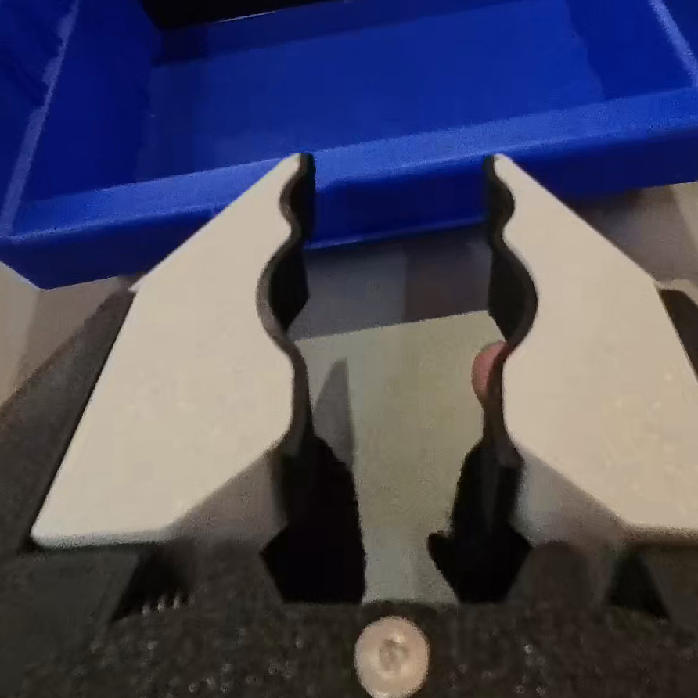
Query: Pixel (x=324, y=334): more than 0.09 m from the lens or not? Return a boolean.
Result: True
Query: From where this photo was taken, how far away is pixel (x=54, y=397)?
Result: 8.3 cm.
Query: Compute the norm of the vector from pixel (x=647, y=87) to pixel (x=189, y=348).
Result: 17.0 cm.
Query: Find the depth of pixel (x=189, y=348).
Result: 8.7 cm.
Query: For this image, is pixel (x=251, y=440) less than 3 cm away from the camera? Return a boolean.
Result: False
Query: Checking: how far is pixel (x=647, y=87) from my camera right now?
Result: 18.0 cm.
